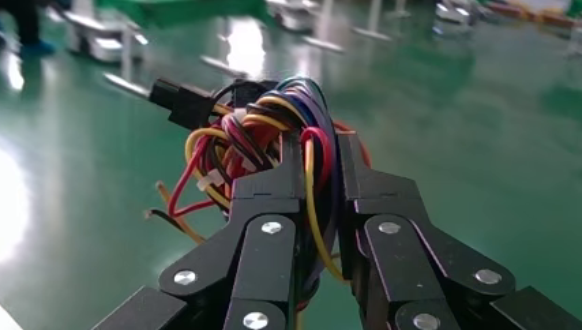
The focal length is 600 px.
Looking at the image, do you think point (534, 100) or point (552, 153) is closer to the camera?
point (552, 153)

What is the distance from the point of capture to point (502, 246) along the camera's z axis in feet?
8.919

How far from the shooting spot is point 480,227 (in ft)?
9.332

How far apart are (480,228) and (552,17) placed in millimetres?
4567

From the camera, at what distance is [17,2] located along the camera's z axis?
410.0cm

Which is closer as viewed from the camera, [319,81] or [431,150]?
[431,150]

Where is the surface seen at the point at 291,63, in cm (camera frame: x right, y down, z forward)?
(-0.3, -83.2, 484.0)

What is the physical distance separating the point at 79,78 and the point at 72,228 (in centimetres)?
184.1

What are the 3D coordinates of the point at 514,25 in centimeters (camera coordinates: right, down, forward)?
(260.5, -163.4, 691.2)

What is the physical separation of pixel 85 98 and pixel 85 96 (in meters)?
0.040

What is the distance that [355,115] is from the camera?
3977mm

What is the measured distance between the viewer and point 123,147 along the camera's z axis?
304.8 cm

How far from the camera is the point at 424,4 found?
24.378 ft

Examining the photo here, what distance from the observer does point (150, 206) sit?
8.435 ft

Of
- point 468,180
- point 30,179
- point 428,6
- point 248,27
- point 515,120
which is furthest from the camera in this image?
point 428,6

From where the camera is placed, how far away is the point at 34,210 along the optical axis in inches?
96.83

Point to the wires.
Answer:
(266, 137)

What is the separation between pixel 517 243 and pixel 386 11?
470.3 cm
